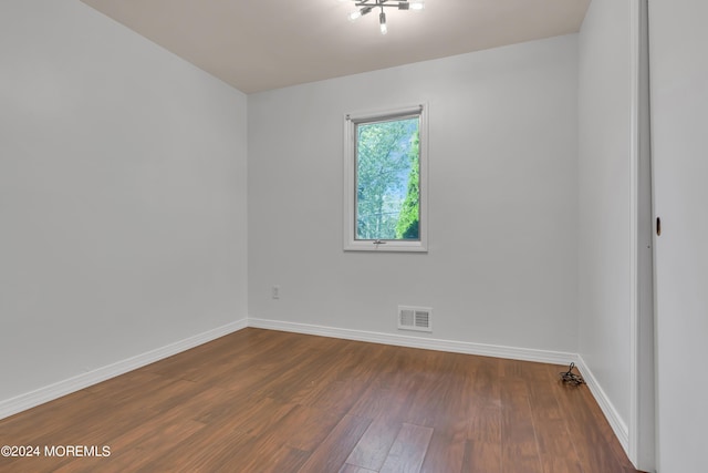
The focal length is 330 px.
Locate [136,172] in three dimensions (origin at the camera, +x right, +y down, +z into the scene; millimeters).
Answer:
(-1674, -494, 2555)

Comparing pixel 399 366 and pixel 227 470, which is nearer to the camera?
pixel 227 470

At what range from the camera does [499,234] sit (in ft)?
8.95

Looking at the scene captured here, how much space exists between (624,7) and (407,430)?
2.31m

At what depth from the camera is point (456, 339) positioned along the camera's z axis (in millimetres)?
2846

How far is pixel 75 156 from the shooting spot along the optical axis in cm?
218

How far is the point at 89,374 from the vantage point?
2.22 metres

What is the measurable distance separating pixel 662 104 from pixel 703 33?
0.32 metres

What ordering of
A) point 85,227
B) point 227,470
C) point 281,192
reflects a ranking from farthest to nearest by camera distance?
point 281,192 → point 85,227 → point 227,470

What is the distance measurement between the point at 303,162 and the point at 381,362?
2079 mm

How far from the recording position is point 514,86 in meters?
2.69

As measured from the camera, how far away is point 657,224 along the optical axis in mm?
1332

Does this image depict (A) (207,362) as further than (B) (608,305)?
Yes

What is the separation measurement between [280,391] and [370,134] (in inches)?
93.7

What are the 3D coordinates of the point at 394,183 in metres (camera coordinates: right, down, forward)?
(0.39, -0.51, 3.18)

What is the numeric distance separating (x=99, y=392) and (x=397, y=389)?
6.29 feet

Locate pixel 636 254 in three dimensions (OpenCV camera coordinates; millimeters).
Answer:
(1223, 77, 1436)

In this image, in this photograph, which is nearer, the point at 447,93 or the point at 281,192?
the point at 447,93

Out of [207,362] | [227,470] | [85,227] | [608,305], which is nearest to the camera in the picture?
[227,470]

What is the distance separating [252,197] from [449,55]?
2.39 meters

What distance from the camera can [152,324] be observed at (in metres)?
2.67

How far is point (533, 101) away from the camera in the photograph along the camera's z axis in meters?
2.64

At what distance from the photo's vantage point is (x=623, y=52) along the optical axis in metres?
1.59
